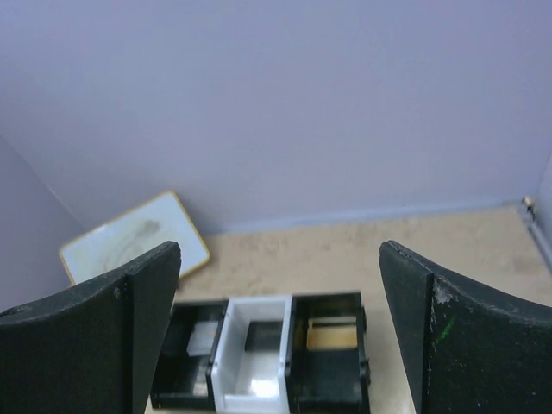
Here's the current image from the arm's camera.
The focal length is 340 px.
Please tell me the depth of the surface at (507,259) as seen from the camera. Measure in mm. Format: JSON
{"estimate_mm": 623}
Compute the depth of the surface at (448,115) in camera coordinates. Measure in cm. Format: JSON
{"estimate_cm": 62}
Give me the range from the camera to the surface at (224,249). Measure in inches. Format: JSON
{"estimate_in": 33}
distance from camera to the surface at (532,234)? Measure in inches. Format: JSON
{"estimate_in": 26}
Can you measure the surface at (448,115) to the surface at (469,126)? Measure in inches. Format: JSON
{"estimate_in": 2}
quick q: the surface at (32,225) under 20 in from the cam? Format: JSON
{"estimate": false}
